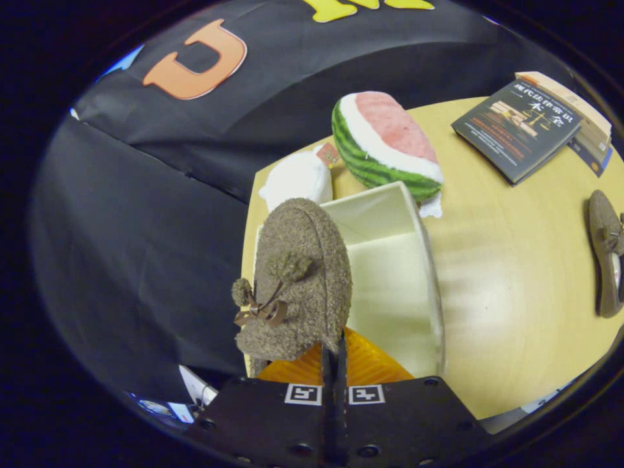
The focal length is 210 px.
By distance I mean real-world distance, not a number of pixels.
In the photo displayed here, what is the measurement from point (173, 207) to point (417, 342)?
2.962 ft

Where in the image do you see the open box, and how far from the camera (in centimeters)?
(389, 279), 29.1 centimeters

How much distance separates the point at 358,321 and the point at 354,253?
0.421 ft

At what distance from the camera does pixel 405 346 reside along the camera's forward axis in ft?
0.760

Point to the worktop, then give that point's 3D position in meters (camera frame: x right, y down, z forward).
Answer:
(506,292), at (0.265, 0.095, 0.184)

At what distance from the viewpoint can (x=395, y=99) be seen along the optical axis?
43.9 cm

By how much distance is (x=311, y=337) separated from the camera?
109 mm

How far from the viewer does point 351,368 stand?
0.274 ft

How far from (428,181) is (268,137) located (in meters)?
0.546

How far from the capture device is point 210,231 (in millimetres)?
823

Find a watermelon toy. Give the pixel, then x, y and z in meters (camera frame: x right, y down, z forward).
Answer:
(385, 146), at (0.096, -0.138, 0.249)

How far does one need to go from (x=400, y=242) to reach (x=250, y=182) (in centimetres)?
69.1

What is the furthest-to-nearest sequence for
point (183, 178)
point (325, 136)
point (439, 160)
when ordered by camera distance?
1. point (183, 178)
2. point (325, 136)
3. point (439, 160)

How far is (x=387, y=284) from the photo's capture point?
289 millimetres

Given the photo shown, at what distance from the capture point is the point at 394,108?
0.928 feet

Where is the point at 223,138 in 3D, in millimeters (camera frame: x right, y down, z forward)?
(-312, -363, 590)

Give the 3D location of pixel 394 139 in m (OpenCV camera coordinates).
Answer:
(0.110, -0.154, 0.248)

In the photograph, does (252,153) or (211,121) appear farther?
(252,153)

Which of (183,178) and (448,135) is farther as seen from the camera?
(183,178)

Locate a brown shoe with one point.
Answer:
(298,279)

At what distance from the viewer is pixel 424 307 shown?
0.244m
